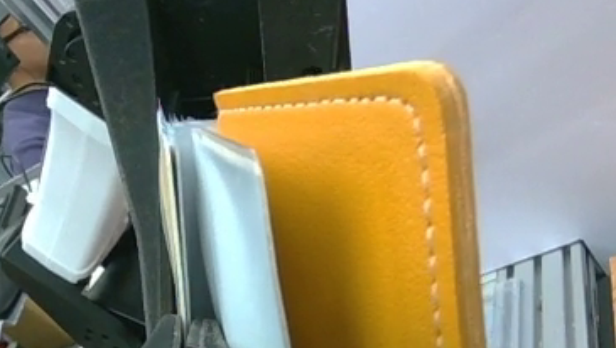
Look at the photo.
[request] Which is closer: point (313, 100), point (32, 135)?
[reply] Point (313, 100)
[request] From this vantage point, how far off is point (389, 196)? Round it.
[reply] ~0.12m
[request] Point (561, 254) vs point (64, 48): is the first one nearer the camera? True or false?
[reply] False
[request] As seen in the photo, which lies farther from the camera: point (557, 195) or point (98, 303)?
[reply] Point (557, 195)
